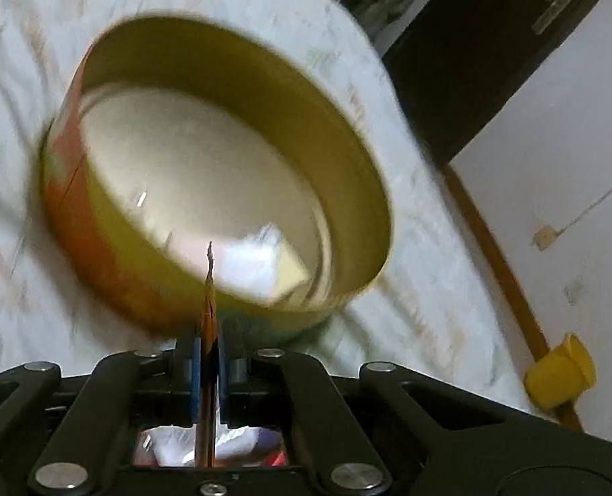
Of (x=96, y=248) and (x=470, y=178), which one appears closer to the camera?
(x=96, y=248)

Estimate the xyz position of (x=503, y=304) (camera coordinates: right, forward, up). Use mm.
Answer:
(890, 2119, -259)

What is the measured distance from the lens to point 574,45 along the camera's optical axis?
2.022 meters

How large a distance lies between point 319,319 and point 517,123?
225.9 centimetres

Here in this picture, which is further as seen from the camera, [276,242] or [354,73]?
[354,73]

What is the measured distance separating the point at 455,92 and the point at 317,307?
2519mm

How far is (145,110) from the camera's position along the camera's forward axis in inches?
16.02

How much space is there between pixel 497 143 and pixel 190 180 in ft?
7.328

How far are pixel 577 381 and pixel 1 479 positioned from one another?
77.67 inches

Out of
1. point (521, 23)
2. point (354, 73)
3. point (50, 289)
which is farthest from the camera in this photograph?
point (521, 23)

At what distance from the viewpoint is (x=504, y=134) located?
229.8 centimetres

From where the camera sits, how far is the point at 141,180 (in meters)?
0.367

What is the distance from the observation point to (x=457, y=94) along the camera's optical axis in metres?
2.523

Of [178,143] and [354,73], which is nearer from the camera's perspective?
[178,143]

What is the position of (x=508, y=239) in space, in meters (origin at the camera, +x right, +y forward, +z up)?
(0.950, 2.215, 0.026)

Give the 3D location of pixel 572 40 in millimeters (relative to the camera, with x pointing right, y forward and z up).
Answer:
(1332, 2029, 942)

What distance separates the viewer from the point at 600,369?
1.762m

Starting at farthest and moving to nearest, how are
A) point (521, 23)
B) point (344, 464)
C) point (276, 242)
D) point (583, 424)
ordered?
1. point (521, 23)
2. point (583, 424)
3. point (276, 242)
4. point (344, 464)

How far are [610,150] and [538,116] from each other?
41.9 cm

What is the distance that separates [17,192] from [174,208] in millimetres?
123

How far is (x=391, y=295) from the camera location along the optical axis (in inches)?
18.76

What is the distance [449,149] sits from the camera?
2.528 meters

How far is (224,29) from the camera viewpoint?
16.06 inches
